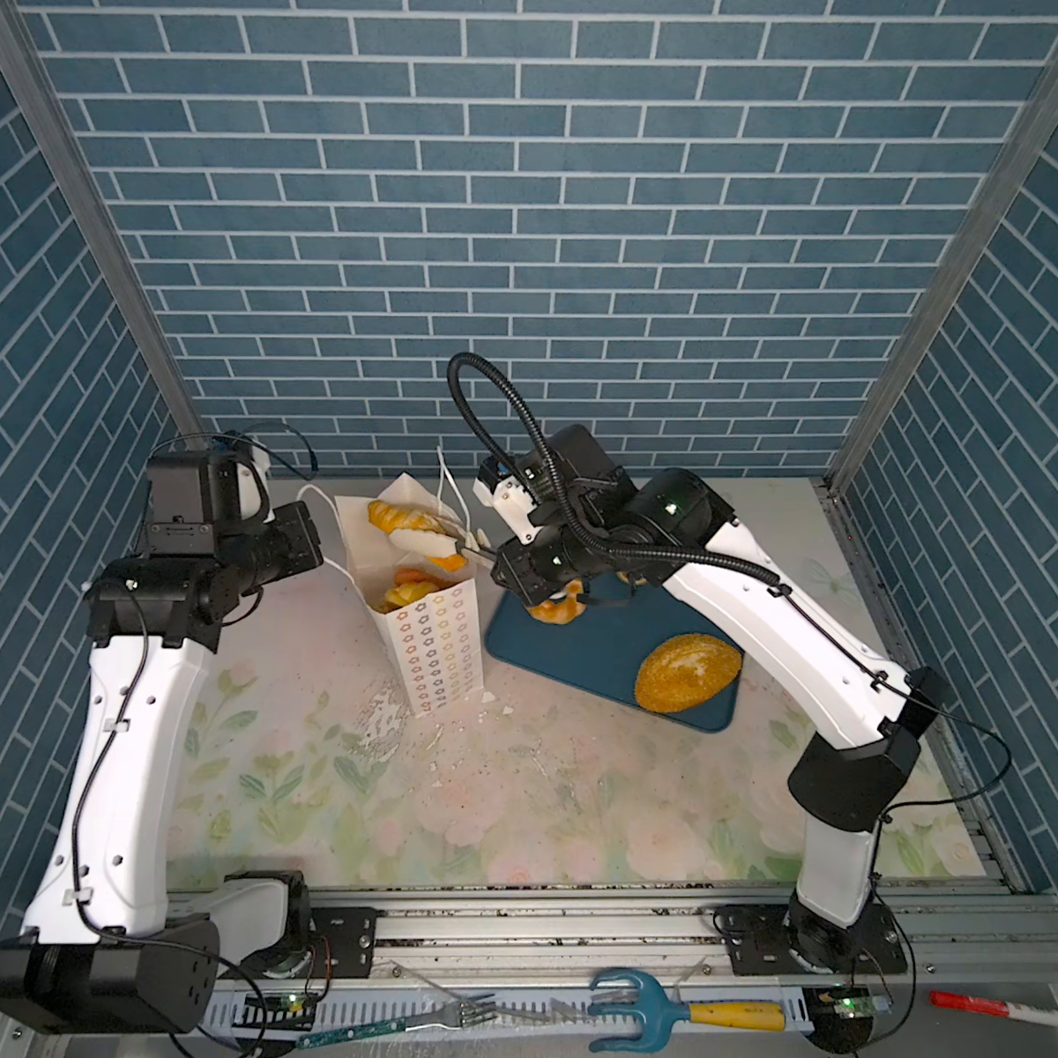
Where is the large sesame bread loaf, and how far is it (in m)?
(682, 672), 0.921 m
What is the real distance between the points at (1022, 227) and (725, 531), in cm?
73.5
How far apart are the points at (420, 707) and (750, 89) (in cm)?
89.4
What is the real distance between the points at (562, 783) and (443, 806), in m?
0.162
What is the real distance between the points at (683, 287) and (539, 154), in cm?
29.2
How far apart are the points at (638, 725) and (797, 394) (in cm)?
64.7
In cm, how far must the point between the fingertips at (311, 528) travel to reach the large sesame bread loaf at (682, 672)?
54.6
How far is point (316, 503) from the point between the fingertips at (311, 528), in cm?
4.7
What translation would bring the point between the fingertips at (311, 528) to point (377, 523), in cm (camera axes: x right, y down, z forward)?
5.6, -0.8, 8.9
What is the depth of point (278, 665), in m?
0.994
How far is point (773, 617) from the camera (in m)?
0.471
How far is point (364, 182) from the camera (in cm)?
87.2
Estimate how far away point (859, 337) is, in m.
1.052
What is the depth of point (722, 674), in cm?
93.3
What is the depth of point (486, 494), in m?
0.654
